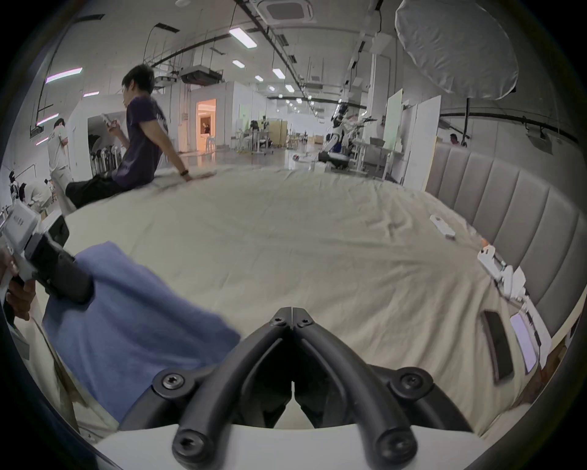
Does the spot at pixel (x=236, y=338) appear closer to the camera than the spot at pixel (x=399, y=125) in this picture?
Yes.
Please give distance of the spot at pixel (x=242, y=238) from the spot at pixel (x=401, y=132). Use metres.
4.37 m.
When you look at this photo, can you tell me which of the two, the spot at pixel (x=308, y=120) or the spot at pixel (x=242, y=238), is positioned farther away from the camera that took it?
The spot at pixel (x=308, y=120).
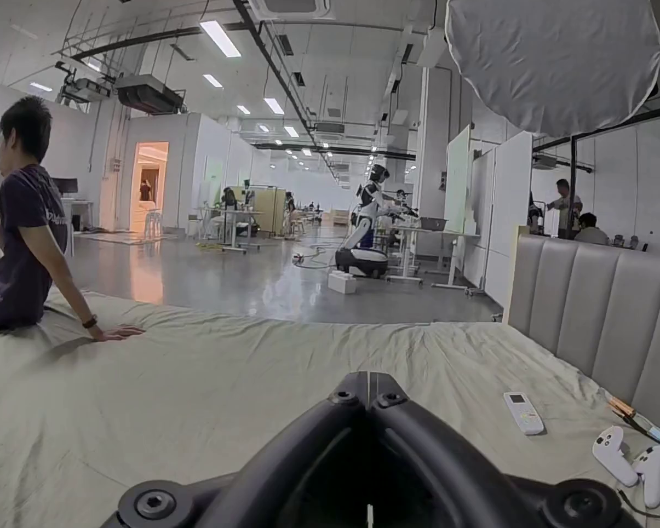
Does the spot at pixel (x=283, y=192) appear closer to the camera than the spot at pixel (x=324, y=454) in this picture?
No.
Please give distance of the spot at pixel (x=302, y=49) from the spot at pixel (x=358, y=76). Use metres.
1.57 m.
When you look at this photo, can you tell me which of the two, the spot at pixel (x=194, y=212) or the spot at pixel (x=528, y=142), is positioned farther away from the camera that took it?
The spot at pixel (x=194, y=212).
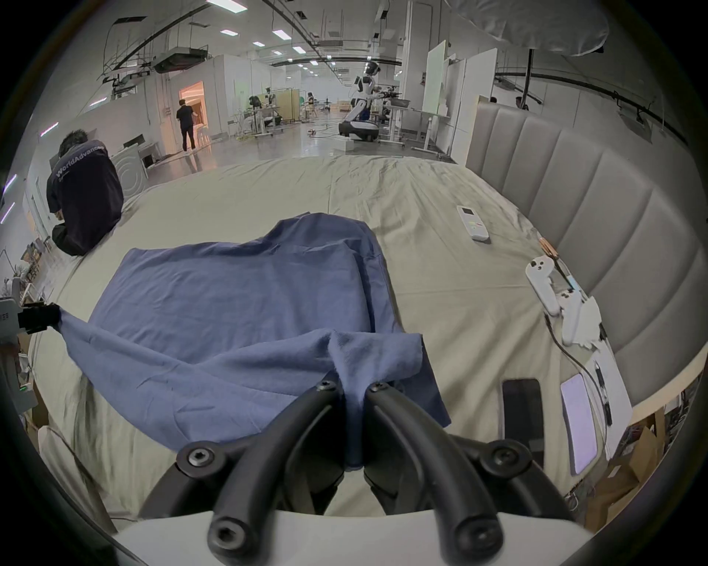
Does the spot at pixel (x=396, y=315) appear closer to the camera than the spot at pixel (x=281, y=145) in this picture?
Yes.
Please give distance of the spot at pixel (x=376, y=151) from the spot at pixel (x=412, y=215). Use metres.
2.95 m.
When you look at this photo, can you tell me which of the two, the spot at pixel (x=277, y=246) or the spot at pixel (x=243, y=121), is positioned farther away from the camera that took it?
The spot at pixel (x=243, y=121).
